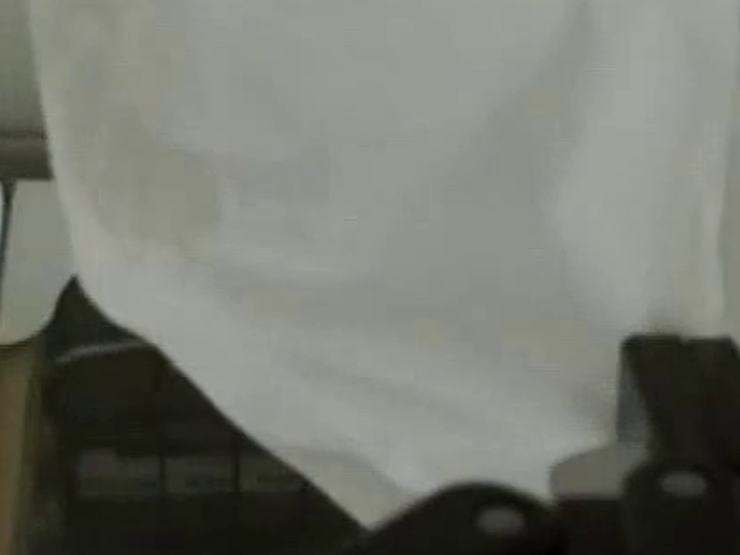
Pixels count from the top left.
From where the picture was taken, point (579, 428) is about 6.6 inches away.
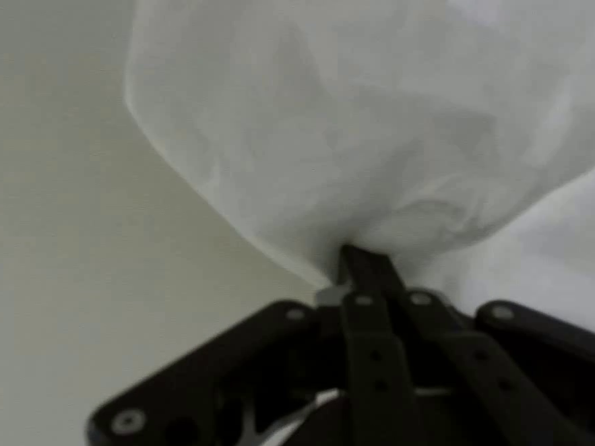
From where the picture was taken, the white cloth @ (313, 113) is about 6.6 inches away.
